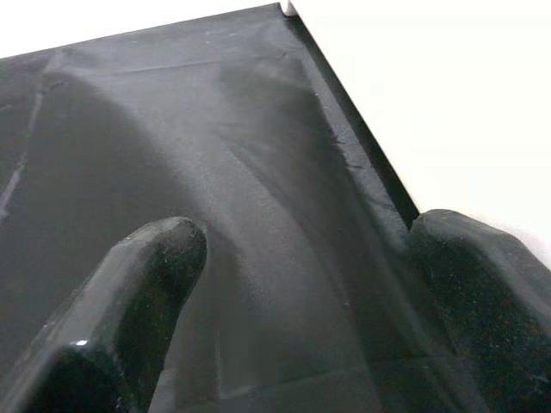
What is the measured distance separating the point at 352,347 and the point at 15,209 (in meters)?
0.210

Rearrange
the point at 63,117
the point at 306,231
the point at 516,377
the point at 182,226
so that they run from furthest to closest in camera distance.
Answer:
the point at 63,117, the point at 306,231, the point at 182,226, the point at 516,377

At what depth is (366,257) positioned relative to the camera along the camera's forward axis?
159mm

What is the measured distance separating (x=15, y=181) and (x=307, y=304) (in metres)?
0.215

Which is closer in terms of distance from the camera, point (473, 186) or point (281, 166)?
point (473, 186)

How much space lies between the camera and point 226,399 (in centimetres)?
12.4

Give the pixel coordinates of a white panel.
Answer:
(430,95)

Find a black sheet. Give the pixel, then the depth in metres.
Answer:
(216, 172), 0.217 metres

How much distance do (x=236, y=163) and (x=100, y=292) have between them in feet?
0.546

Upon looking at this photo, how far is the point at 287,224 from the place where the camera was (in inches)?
7.13

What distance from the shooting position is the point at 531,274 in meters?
0.063

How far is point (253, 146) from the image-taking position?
0.230 metres

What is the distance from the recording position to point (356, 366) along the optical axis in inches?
5.01

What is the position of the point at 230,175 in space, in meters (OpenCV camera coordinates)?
(-0.029, -0.019, 0.214)

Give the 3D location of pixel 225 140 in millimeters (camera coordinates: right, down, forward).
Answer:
(-36, -44, 240)

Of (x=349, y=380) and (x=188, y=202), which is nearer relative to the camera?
(x=349, y=380)

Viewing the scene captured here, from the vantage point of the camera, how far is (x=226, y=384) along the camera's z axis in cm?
12.8

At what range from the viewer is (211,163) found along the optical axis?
0.224m

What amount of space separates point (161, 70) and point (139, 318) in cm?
31.0
